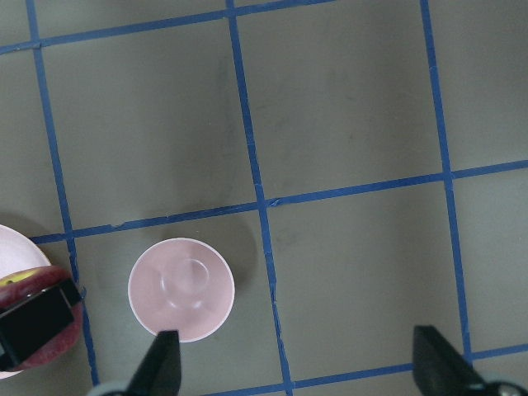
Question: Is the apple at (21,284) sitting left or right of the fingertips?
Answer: Looks like left.

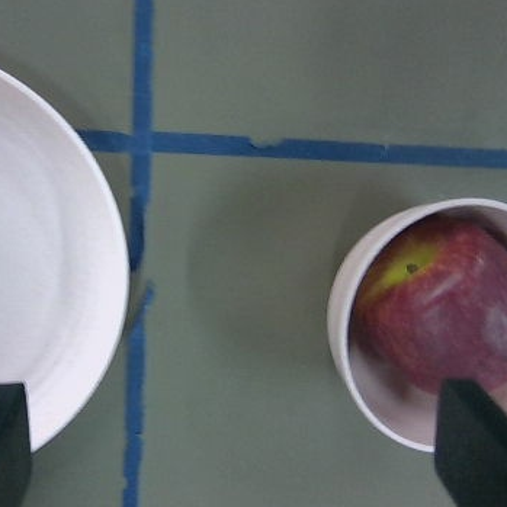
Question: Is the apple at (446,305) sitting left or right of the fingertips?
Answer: Looks like right.

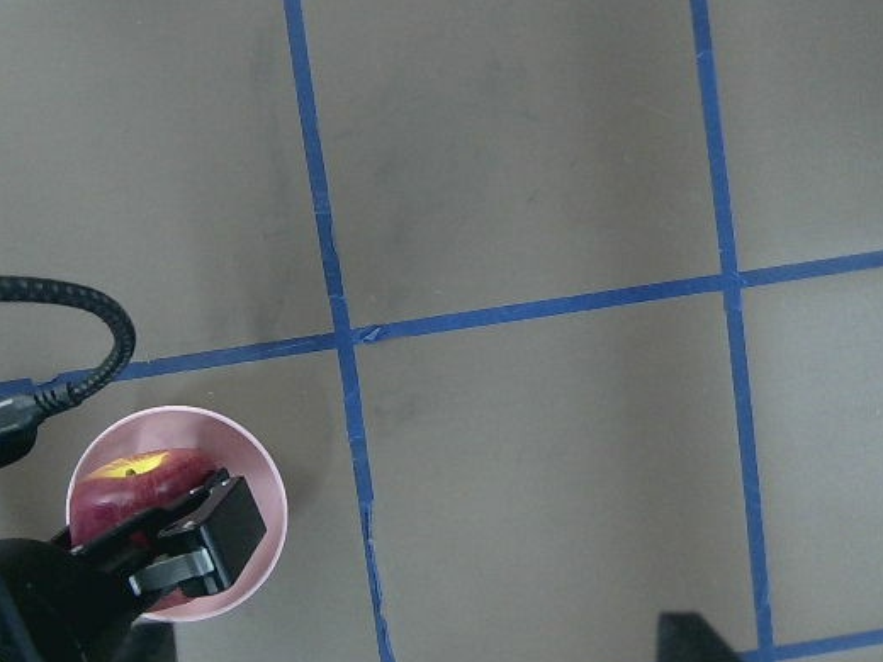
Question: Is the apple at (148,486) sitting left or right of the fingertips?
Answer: Looks like left.

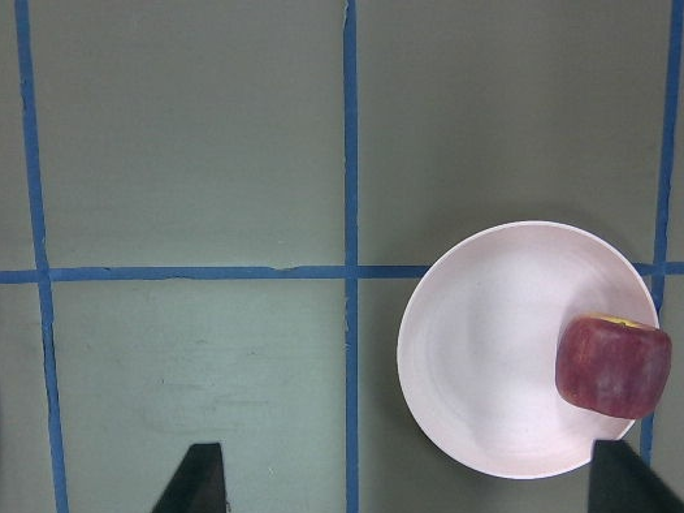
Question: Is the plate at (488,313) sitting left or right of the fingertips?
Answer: Looks like right.

